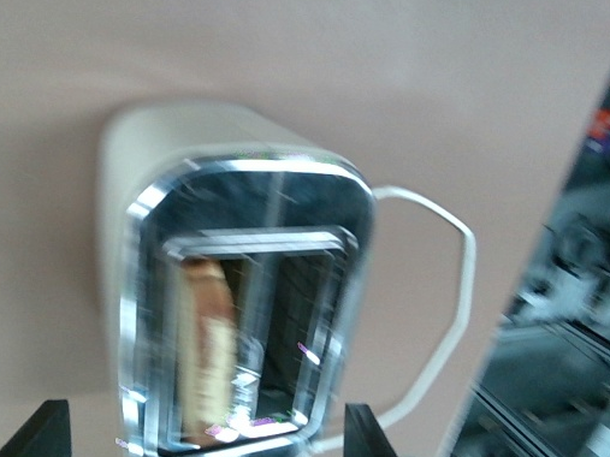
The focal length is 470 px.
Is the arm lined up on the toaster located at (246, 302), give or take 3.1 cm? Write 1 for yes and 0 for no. 1
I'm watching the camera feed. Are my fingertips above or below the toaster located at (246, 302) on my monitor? below
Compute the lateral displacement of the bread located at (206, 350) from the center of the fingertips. 0.8 cm left
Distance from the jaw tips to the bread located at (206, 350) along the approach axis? approximately 8.5 cm
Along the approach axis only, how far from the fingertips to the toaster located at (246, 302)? approximately 11.5 cm
